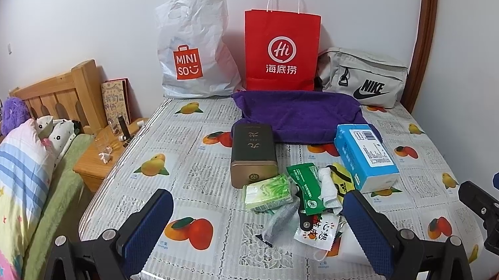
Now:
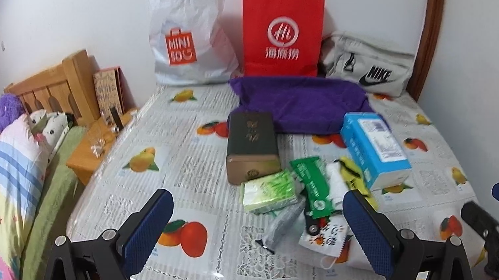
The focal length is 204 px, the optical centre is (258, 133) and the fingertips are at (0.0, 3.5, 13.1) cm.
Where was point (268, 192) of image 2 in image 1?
[267, 192]
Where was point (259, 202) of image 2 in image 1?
[259, 201]
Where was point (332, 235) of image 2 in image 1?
[324, 231]
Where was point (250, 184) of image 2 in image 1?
[251, 186]
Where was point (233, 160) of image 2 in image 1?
[236, 164]
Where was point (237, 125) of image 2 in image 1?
[240, 135]
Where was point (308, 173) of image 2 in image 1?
[302, 177]
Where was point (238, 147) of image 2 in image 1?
[241, 154]
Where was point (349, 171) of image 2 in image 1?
[340, 176]
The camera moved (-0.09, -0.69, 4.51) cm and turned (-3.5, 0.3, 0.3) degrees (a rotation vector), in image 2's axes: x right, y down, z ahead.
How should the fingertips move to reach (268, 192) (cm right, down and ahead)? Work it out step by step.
In image 1: (267, 192)
Lens distortion: small
Corrected for the turn = (267, 192) rotated by (3.5, -0.3, -0.3) degrees = (266, 179)
Parallax in y = 179 - 192 = -13 px
Pixels from centre = 179 - 133 = 46 px
Depth = (focal length × move down - pixels from centre × move ahead) / parallax = (204 × (-0.69) - 46 × 4.51) / (-13) = (-140.76 - 207.46) / (-13) = -348.22 / (-13) = 26.8 cm
Right of the camera ≈ 1.4 cm
Down from the camera ≈ 8.0 cm
Offset = (right, down, depth) - fingertips = (1.4, 8.0, 26.8) - (0.0, 3.5, 13.1) = (1.4, 4.5, 13.7) cm
Would the fingertips close on that exact spot? no
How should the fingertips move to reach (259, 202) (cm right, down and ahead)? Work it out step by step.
In image 1: (259, 201)
Lens distortion: small
Corrected for the turn = (259, 201) rotated by (3.5, -0.3, -0.3) degrees = (258, 187)
Parallax in y = 187 - 202 = -15 px
Pixels from centre = 187 - 133 = 54 px
Depth = (focal length × move down - pixels from centre × move ahead) / parallax = (204 × (-0.69) - 54 × 4.51) / (-15) = (-140.76 - 243.54) / (-15) = -384.3 / (-15) = 25.6 cm
Right of the camera ≈ 0.0 cm
Down from the camera ≈ 9.2 cm
Offset = (right, down, depth) - fingertips = (0.0, 9.2, 25.6) - (0.0, 3.5, 13.1) = (0.0, 5.7, 12.5) cm
Would the fingertips close on that exact spot? no
